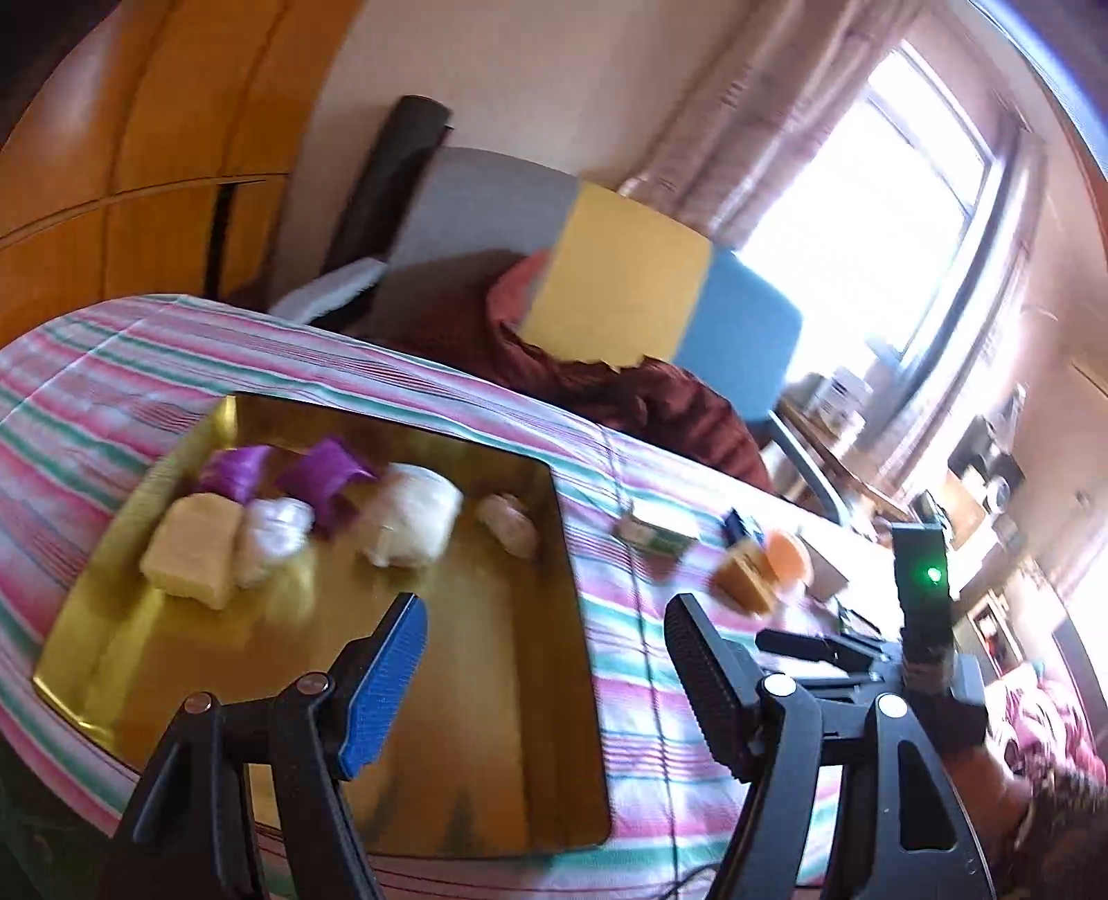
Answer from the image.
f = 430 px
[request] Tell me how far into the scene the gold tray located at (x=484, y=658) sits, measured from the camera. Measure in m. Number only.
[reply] 0.242
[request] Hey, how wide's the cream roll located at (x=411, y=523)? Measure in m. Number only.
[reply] 0.060
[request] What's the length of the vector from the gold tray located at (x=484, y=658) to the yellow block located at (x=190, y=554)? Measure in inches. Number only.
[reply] 7.3
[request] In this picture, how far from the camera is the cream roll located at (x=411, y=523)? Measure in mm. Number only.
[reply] 242
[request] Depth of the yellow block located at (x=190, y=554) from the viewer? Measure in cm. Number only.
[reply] 17.0
